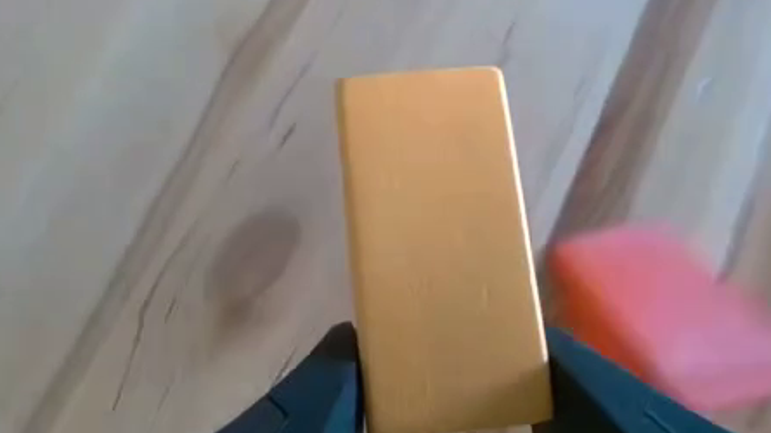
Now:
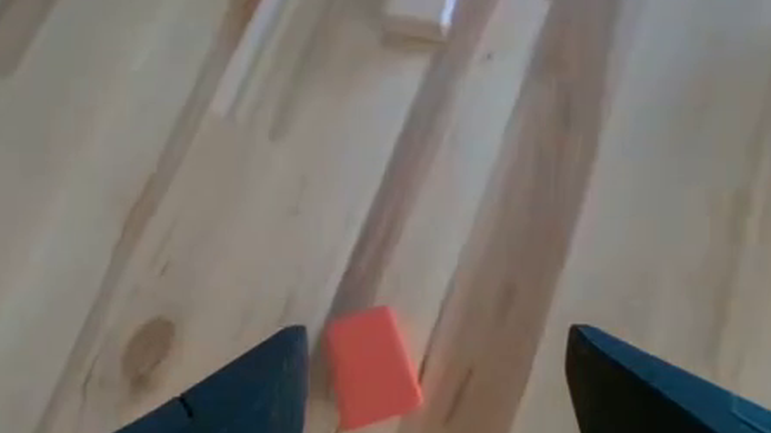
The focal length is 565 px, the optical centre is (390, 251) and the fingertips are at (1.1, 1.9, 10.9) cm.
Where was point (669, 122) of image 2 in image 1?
out of view
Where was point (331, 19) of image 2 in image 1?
out of view
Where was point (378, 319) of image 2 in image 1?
[654, 241]
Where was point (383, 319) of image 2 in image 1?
[663, 242]
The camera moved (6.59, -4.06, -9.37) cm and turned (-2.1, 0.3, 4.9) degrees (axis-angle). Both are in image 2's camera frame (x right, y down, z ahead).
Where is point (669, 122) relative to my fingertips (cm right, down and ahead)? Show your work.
Same point in image 1: out of view, so can't triangulate
Estimated depth ~ 25.8 cm
Right of the camera ~ 12.9 cm
Down from the camera ~ -6.0 cm
Offset = (right, down, depth) - fingertips = (12.9, -6.0, 25.8) - (1.1, 1.9, 10.9) = (11.8, -7.9, 14.9) cm
Between the fingers? no
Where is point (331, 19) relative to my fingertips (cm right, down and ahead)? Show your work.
Same point in image 1: out of view, so can't triangulate
Estimated depth ~ 26.7 cm
Right of the camera = (x - centre x) * depth / focal length = (331 - 390) * 26.7 / 565 = -2.8 cm
Down from the camera = (y - centre y) * depth / focal length = (19 - 251) * 26.7 / 565 = -11.0 cm
Offset = (right, down, depth) - fingertips = (-2.8, -11.0, 26.7) - (1.1, 1.9, 10.9) = (-3.9, -12.9, 15.8) cm
Between the fingers? no
